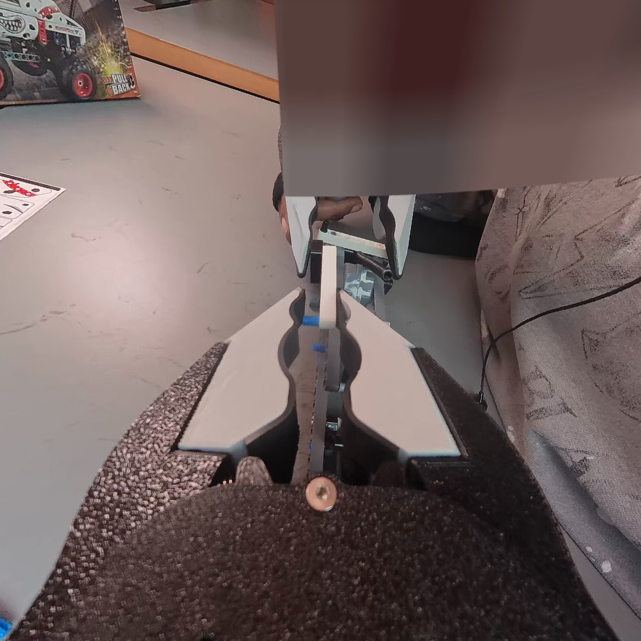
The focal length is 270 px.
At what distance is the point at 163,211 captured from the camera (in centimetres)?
26.4

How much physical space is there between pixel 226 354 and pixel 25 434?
136 mm

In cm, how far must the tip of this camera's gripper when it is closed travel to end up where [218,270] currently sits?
12.7

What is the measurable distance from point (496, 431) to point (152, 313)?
213 millimetres

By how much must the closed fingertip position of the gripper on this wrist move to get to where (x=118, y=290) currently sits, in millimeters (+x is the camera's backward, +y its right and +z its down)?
(-48, -150, -8)

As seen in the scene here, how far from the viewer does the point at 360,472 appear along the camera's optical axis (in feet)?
0.516

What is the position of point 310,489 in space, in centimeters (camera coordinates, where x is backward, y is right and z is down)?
(-5.3, -0.2, 3.3)

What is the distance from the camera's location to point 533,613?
39 mm

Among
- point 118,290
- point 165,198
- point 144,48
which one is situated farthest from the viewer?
point 144,48

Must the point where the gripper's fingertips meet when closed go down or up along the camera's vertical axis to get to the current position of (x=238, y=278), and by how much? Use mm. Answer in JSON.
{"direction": "up", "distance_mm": 22}

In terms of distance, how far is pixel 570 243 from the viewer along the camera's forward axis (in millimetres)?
188

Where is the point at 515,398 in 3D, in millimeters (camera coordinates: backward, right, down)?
(-234, 170, 68)

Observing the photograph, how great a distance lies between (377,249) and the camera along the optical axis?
0.205m

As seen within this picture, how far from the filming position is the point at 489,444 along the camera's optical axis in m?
0.065

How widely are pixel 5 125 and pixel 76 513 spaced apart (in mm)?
392

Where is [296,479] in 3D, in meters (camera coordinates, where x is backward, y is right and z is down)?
(-0.157, -0.014, 0.093)

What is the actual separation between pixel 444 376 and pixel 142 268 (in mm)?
234

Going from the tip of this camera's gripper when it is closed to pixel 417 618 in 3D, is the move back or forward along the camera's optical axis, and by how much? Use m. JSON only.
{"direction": "back", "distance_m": 0.114}

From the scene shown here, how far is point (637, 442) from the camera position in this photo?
0.518ft

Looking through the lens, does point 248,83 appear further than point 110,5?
Yes

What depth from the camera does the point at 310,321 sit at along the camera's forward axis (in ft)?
0.451

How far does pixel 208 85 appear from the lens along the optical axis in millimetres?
492

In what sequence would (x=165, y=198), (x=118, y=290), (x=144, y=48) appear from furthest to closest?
(x=144, y=48) → (x=165, y=198) → (x=118, y=290)

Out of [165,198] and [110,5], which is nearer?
[165,198]

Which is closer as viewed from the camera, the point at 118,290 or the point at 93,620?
the point at 93,620

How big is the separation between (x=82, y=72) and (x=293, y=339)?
1.535ft

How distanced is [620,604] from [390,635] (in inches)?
9.63
